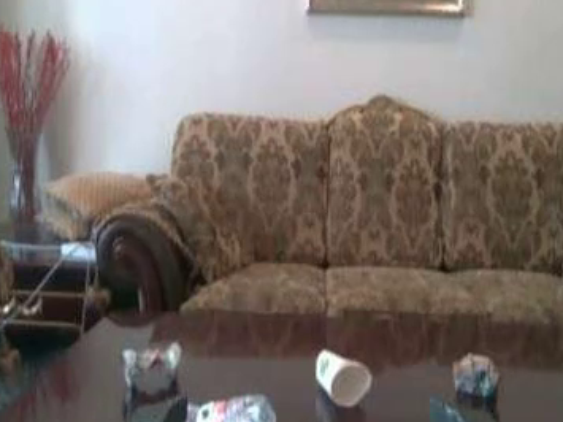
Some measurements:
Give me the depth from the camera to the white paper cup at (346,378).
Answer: roughly 95.1 cm
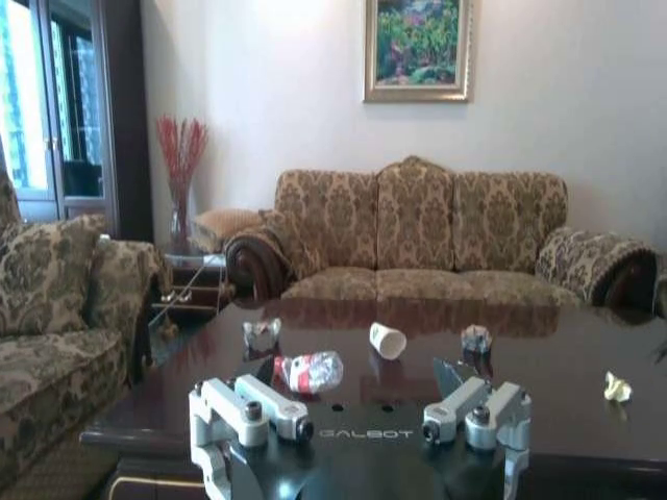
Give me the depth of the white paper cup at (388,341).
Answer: roughly 94.3 cm
